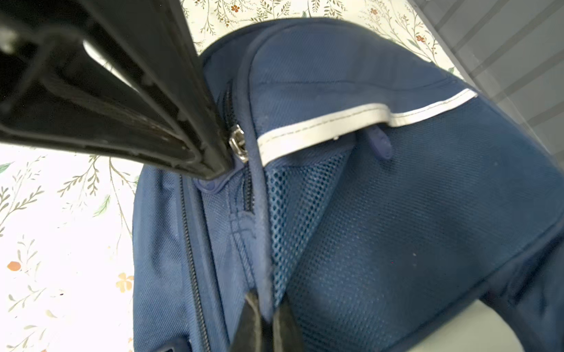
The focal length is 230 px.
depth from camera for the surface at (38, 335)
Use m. about 0.177 metres
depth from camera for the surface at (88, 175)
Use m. about 0.226 metres
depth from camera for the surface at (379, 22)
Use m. about 0.411 metres
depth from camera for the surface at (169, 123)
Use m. about 0.068 metres
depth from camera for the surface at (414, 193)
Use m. about 0.126 metres
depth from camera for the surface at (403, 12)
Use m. about 0.434 metres
